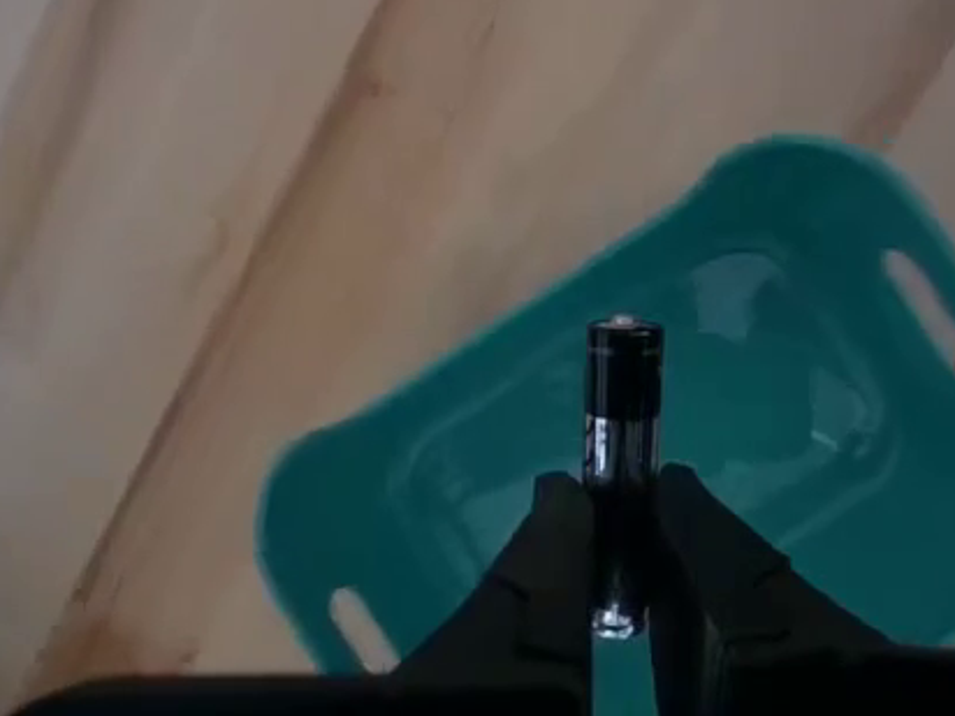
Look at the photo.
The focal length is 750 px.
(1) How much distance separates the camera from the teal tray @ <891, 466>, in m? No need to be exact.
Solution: Roughly 0.19 m from the viewpoint.
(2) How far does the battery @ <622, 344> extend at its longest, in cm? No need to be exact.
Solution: That's around 4 cm.
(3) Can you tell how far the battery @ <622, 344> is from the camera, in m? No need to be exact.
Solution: It's about 0.10 m away.
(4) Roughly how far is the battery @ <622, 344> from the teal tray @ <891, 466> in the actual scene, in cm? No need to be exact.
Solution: I'd say 13 cm.
